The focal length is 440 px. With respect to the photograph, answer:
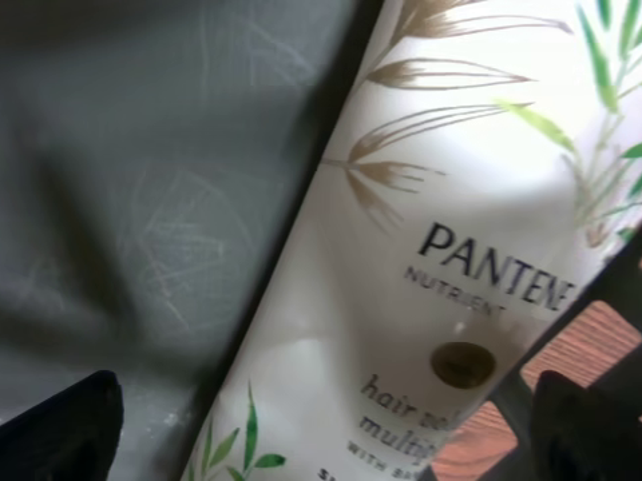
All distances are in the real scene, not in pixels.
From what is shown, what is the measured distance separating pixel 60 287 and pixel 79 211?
0.070 feet

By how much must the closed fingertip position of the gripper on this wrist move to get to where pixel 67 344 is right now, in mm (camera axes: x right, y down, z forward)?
(-62, -8, 13)

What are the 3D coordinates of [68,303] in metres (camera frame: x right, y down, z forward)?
(-0.060, 0.015, 0.102)

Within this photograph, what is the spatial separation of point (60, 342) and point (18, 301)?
0.015 meters

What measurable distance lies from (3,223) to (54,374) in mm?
45

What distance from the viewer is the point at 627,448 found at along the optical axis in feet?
0.218

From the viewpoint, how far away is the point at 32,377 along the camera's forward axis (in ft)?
0.366

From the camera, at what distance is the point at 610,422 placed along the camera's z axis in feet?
0.234

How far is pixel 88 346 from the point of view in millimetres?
109

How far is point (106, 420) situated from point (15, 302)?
37mm

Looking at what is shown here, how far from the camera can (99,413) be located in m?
0.086

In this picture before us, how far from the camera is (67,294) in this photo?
0.101m

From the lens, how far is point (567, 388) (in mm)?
83

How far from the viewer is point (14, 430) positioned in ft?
0.219

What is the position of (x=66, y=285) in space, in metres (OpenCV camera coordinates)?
(-0.059, 0.010, 0.099)

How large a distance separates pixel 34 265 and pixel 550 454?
117 mm

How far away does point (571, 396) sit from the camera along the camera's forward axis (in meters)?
0.081

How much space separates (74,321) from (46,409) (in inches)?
1.39

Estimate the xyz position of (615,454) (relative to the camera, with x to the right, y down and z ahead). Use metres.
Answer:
(0.047, 0.034, 0.069)
